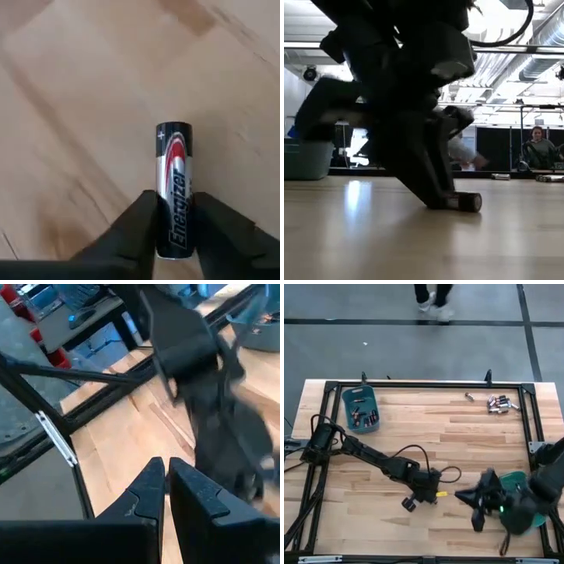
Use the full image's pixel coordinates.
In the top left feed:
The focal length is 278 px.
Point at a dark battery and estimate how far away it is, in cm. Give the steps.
Pixel: (174, 183)
Opposite edges: (173, 121), (175, 258)
Span in the image = sqrt((175 - 173)^2 + (258 - 121)^2) = 137 px
Physical span: about 4.7 cm
Depth = focal length * physical span / span in the image = 278 * 4.7 / 137 = 9.5 cm
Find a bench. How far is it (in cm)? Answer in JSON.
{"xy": [32, 128], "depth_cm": 11.9}
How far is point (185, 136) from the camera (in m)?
0.10
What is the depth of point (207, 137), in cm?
11.3
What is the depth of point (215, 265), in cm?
7.8
